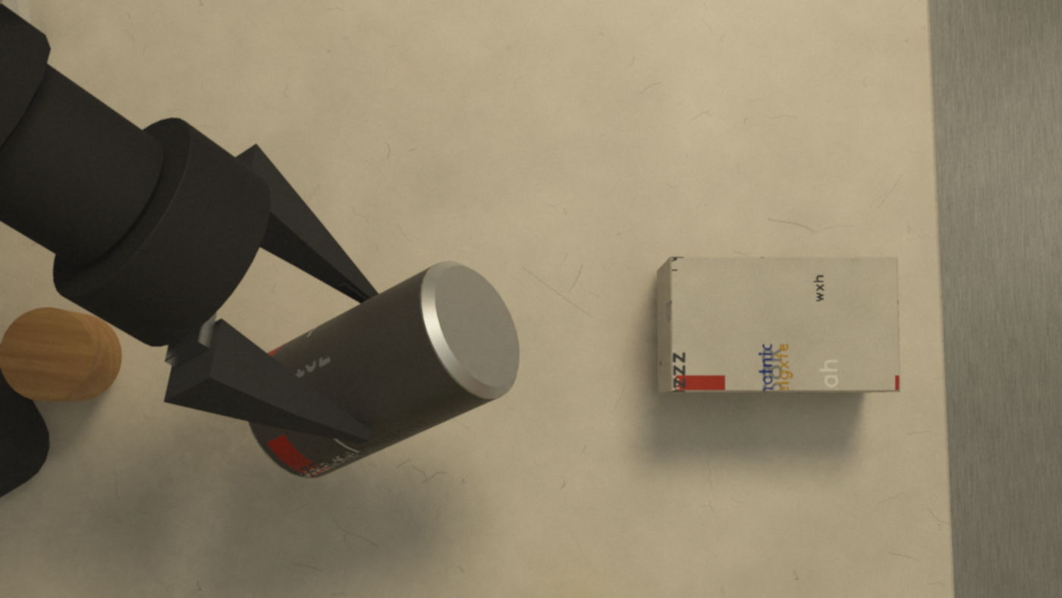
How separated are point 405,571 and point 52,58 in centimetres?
36.5

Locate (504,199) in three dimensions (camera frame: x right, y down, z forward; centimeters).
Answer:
(-1.6, -5.8, 75.7)

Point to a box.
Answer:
(778, 324)

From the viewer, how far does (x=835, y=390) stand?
676 millimetres

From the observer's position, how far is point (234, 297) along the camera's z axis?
753 millimetres

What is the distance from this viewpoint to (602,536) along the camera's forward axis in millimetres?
742

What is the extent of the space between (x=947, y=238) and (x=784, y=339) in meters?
0.924

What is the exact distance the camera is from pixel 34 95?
46.4cm

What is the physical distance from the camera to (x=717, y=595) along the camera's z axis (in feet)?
2.425

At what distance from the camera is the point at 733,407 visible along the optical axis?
2.452 ft

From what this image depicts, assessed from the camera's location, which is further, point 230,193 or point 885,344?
point 885,344

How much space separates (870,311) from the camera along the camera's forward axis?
679mm

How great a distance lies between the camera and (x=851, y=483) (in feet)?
2.441

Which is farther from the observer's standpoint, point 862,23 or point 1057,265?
point 1057,265

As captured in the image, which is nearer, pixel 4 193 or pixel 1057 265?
pixel 4 193

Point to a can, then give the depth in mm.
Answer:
(399, 365), 561 mm

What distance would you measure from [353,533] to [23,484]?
0.192 metres

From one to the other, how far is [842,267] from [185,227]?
350 millimetres

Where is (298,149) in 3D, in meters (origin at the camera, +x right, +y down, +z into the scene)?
(-0.136, -0.087, 0.759)
